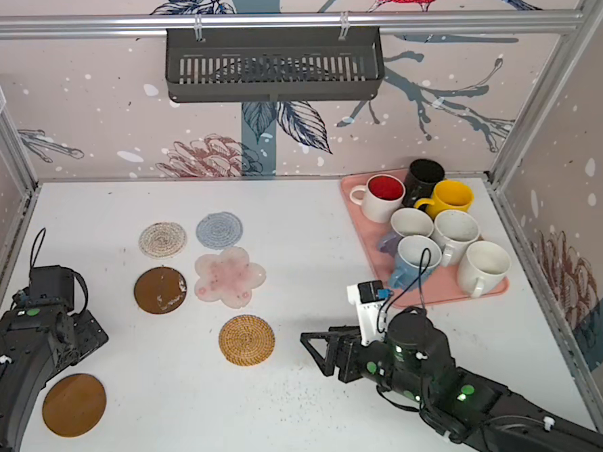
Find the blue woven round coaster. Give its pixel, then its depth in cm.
(211, 230), 112.4 cm
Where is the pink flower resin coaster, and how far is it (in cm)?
(228, 275), 105.6 cm
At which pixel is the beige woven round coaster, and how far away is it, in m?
(163, 239), 1.111 m
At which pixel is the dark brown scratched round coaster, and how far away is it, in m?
(158, 289), 1.022 m
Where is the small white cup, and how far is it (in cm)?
(405, 222), 105.0 cm
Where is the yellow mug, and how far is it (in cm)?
(449, 195), 108.5 cm
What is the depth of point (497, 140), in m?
1.198
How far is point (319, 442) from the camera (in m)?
0.843
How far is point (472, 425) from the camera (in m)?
0.576
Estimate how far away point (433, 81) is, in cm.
107.9
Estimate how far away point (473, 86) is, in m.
1.091
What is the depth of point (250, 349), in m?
0.940
